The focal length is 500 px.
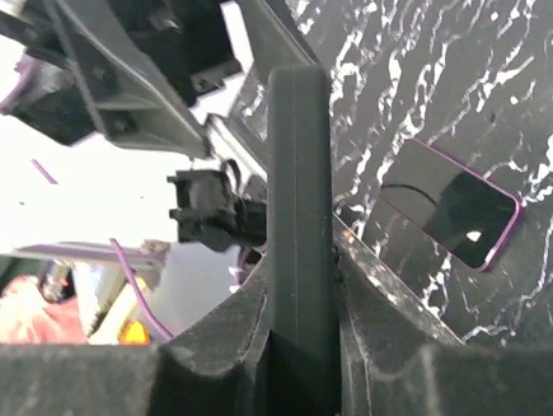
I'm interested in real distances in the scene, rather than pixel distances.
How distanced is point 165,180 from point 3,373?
56.1 cm

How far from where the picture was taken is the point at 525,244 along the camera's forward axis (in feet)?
1.252

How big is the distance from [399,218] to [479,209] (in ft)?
0.301

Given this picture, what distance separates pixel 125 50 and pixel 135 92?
0.021m

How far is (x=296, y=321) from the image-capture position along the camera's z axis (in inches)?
3.68

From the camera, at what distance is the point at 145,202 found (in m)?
0.564

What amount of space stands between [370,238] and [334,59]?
0.812 feet

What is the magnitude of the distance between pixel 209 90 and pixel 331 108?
0.327 metres

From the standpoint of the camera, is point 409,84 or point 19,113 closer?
point 19,113

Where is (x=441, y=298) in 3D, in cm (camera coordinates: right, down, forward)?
(14.7, 8.0, 43.7)

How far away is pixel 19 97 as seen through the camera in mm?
382

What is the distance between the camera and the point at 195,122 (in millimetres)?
230

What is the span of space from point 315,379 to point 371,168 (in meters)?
0.465

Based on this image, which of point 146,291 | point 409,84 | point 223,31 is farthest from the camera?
point 146,291

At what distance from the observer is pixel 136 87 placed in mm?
247

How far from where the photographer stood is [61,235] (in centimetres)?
55.8

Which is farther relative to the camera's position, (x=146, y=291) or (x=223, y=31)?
(x=146, y=291)

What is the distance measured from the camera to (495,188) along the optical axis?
1.345 ft

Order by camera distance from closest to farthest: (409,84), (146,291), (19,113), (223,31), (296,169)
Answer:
(296,169)
(223,31)
(19,113)
(409,84)
(146,291)

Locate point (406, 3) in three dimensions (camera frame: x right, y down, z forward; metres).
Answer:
(0.145, -0.229, 0.539)

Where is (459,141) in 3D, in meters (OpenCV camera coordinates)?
(0.170, -0.061, 0.450)

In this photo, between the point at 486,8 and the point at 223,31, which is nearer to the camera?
the point at 223,31

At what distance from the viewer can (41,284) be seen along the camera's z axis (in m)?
1.427
